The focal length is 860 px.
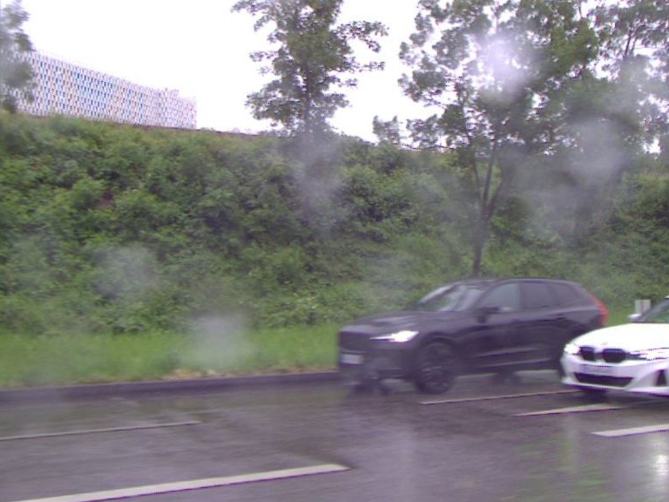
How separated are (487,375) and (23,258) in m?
12.7

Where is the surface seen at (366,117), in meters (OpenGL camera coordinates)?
(0.72, 2.90, -19.49)

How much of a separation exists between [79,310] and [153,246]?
16.1 feet

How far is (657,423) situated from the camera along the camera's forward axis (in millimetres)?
10919

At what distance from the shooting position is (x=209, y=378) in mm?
13074

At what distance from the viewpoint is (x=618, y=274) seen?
95.7 ft

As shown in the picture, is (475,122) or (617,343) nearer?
(617,343)

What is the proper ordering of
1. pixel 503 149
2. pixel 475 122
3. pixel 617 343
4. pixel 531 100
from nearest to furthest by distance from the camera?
1. pixel 617 343
2. pixel 531 100
3. pixel 503 149
4. pixel 475 122

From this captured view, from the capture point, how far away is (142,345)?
51.8ft

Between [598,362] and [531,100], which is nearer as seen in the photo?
[598,362]

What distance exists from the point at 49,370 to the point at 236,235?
43.2 feet

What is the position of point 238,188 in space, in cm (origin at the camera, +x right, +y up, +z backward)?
(-308, 189, -2725)

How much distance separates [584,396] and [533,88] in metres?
11.3

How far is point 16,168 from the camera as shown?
79.2ft

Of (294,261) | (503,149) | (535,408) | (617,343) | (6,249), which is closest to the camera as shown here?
(535,408)

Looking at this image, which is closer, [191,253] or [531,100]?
[531,100]

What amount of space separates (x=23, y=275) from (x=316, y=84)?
35.7ft

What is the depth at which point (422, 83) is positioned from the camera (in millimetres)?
19760

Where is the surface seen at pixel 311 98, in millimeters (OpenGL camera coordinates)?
(-740, 4547, -26613)

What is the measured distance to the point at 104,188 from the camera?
83.0 ft

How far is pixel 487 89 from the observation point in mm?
17525

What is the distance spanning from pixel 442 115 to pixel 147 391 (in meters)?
8.94

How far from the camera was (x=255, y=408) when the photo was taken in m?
14.1
